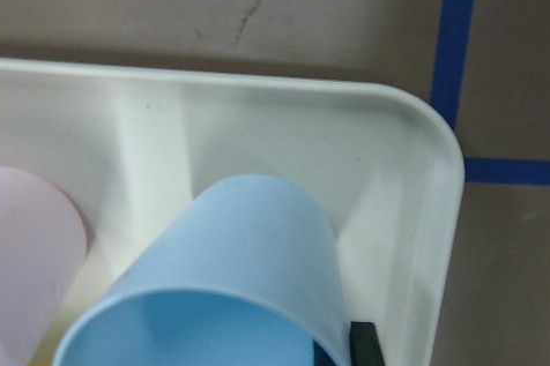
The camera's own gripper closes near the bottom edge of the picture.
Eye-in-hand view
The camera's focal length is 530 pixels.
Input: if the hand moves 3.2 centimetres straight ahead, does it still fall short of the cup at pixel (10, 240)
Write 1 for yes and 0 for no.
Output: 0
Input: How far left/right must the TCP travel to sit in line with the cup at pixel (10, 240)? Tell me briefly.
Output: It's 10.7 centimetres to the left.
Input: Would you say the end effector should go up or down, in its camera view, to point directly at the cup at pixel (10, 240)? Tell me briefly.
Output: I'd say up.
